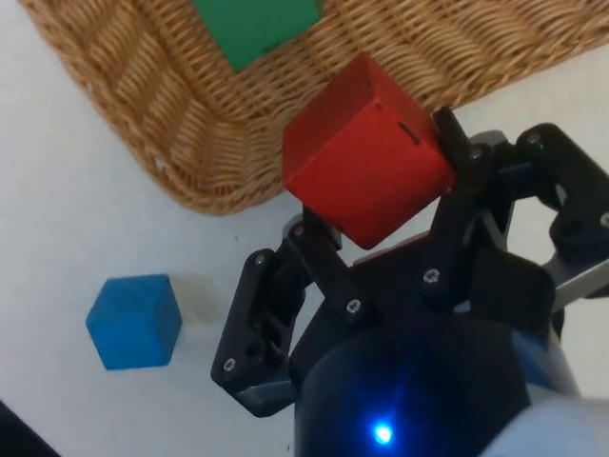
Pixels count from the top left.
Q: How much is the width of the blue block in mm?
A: A grasp on the blue block requires a jaw opening of about 74mm.
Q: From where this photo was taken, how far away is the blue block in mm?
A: The z-distance from the camera to the blue block is 411mm.
